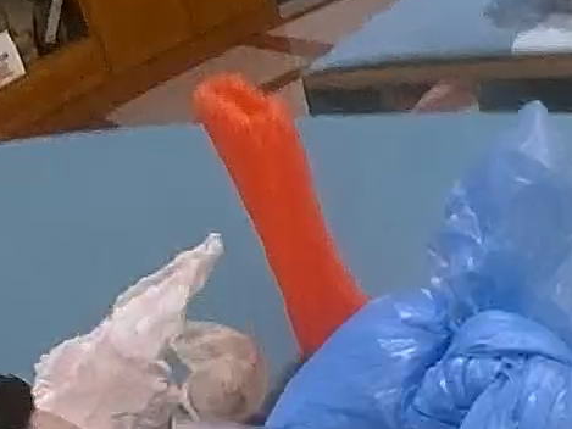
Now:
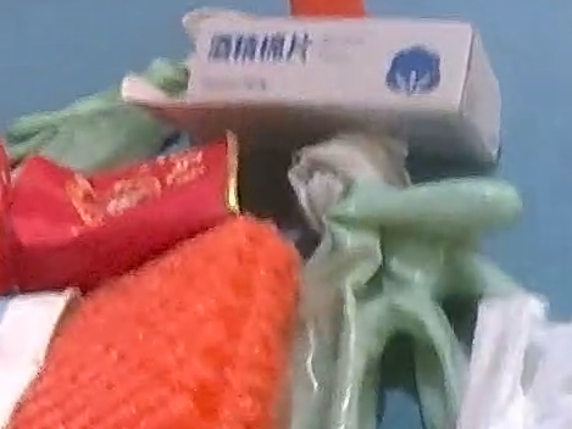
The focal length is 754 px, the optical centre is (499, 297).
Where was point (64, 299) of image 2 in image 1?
out of view
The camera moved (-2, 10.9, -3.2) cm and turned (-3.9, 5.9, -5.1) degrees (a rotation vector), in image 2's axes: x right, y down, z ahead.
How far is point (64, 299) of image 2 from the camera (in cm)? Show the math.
Same point in image 1: out of view, so can't triangulate
Estimated depth ≈ 17.7 cm
